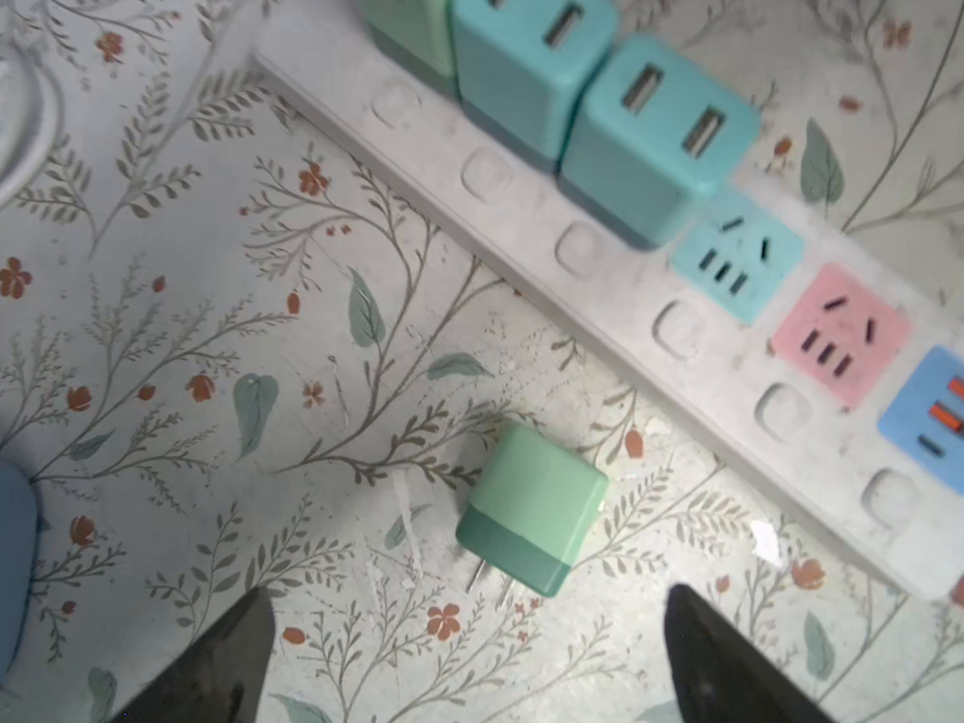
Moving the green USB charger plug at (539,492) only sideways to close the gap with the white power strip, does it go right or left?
Right
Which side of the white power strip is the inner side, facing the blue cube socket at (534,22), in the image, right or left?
Left
